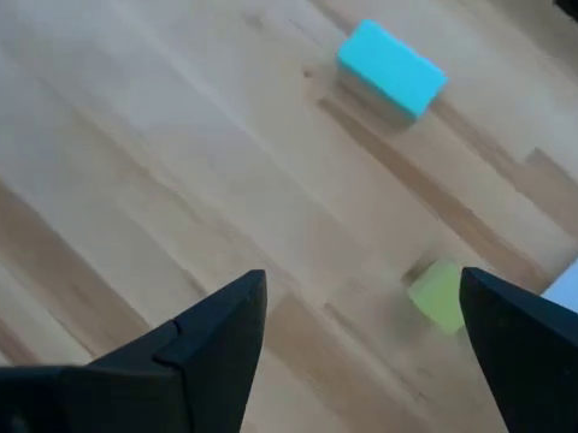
When handing tools across in bottom-to-top image order, which of the teal block at (x=391, y=67) or the yellow-green cube at (x=437, y=292) passes over first?
the yellow-green cube

Pulling a blind down over this picture from the top, which disappears first: the yellow-green cube at (x=437, y=292) or the teal block at (x=391, y=67)?
the teal block

